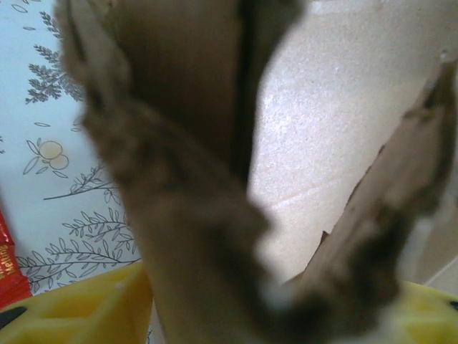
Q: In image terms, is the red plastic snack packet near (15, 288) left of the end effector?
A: yes
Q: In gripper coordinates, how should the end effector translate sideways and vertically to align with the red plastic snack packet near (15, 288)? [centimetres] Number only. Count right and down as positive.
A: -9.2, 2.2
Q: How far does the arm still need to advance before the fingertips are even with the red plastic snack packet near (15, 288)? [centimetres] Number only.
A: 1.3
